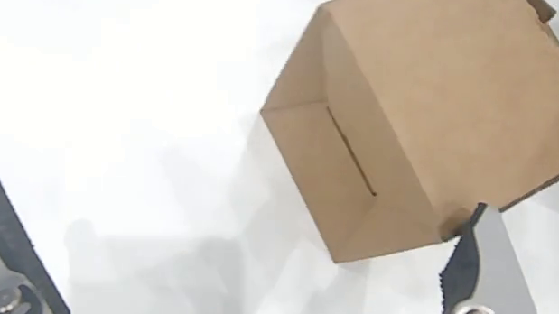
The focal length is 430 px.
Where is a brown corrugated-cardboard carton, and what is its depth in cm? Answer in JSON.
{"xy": [433, 96], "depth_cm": 13.0}
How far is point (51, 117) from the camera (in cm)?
18.5
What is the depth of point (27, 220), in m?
0.172
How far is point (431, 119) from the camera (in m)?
0.129
